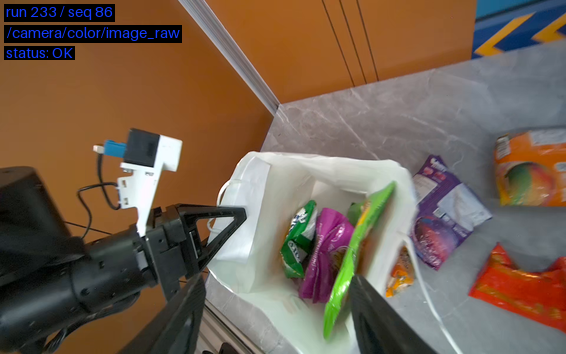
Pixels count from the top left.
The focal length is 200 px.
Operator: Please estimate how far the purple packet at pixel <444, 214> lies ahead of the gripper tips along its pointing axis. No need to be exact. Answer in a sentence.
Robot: Along where the gripper points, the separation between its tips and the purple packet at pixel <444, 214> is 198 millimetres.
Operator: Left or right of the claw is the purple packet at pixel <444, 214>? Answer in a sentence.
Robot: The purple packet at pixel <444, 214> is positioned to the gripper's right.
